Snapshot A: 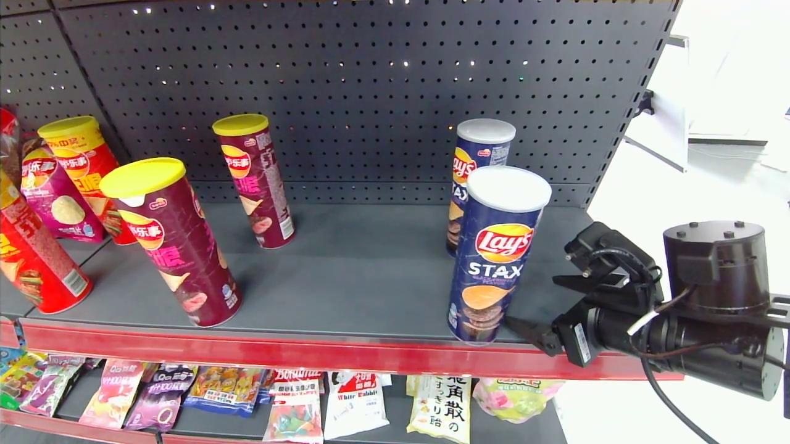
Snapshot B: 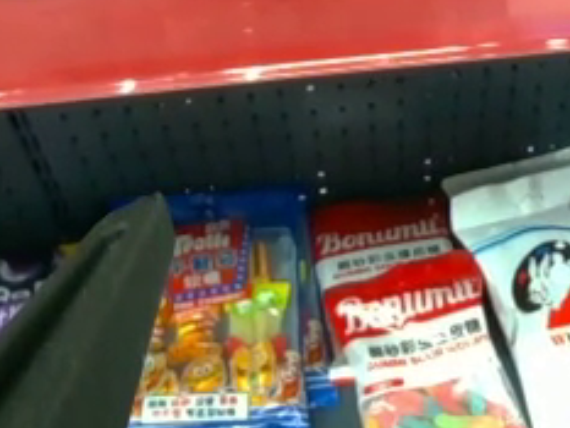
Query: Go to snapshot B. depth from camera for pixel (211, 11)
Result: Depth: 261 mm.
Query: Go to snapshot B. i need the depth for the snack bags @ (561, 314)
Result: Maybe 588 mm.
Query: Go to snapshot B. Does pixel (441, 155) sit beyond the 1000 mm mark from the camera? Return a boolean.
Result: False
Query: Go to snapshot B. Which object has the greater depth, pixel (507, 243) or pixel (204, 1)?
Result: Pixel (507, 243) sits farther back.
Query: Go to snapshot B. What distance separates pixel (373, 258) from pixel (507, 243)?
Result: 113 mm or so.
